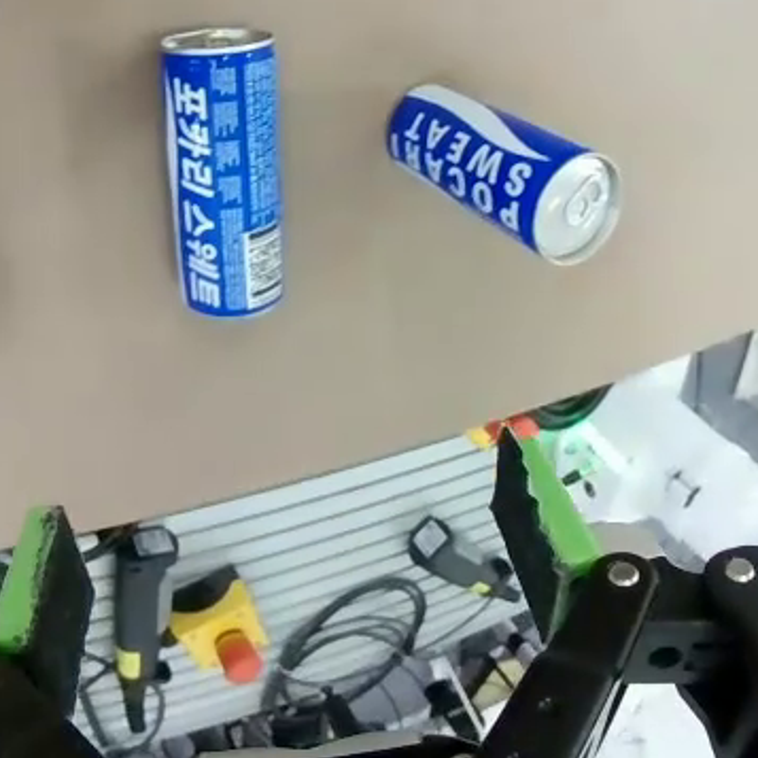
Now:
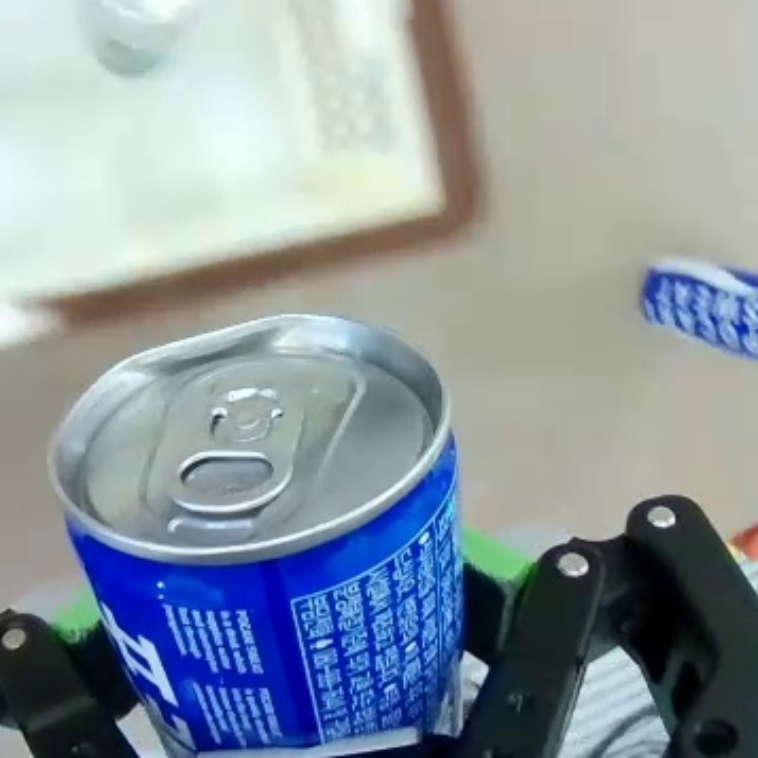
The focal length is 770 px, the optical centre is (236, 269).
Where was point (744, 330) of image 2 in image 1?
[502, 194]
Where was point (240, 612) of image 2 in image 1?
moved
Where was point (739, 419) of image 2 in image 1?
[504, 298]
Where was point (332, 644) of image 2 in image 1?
moved
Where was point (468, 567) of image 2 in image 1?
on the gripper
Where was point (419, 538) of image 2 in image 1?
on the gripper
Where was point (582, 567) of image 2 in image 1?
on the gripper
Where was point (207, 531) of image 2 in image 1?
moved
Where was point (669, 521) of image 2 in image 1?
on the gripper
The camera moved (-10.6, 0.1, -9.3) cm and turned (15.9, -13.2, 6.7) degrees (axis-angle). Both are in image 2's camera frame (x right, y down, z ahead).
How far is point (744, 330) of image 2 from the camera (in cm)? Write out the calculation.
Same point in image 1: (502, 194)
Lens distortion: too large to triangulate
Depth ≈ 38.1 cm
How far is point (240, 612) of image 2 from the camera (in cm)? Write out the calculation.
Same point in image 1: it moved, so can't triangulate
Depth ≈ 8.3 cm
